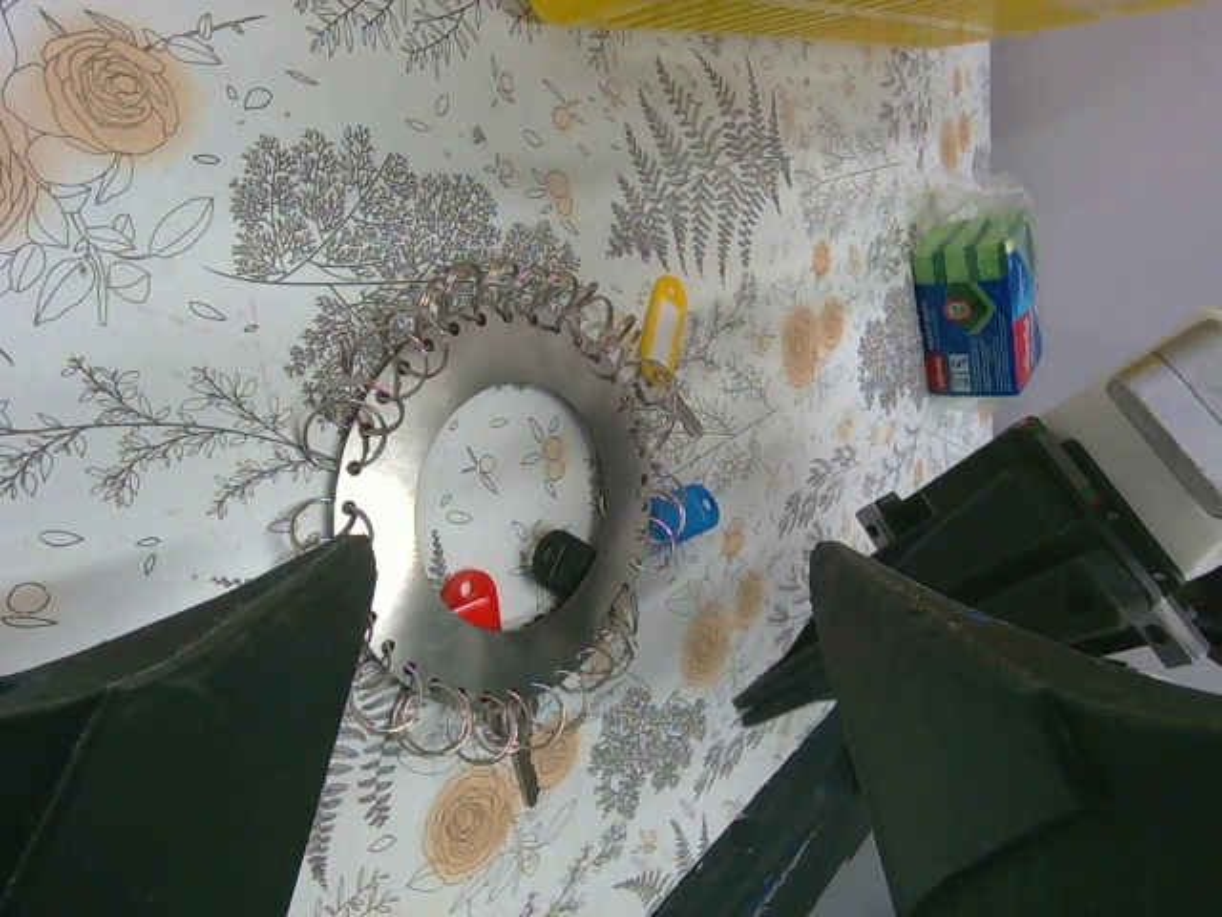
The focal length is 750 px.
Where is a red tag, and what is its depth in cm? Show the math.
Position in the image: (468, 593)
Endpoints: (471, 570), (471, 621)
Size in pixels = 621 - 570 = 51 px
Actual size ≈ 1.7 cm
Depth = focal length · actual size / size in pixels = 750 · 1.7 / 51 = 25.0 cm
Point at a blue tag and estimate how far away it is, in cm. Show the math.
Position in the image: (701, 514)
Endpoints: (674, 491), (690, 537)
Size in pixels = √((690 - 674)² + (537 - 491)²) = 49 px
Actual size ≈ 2.2 cm
Depth = focal length · actual size / size in pixels = 750 · 2.2 / 49 = 33.7 cm
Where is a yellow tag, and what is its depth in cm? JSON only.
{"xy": [663, 333], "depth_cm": 32.0}
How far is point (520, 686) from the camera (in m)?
0.267
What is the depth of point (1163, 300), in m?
0.629
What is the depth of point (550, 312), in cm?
27.3
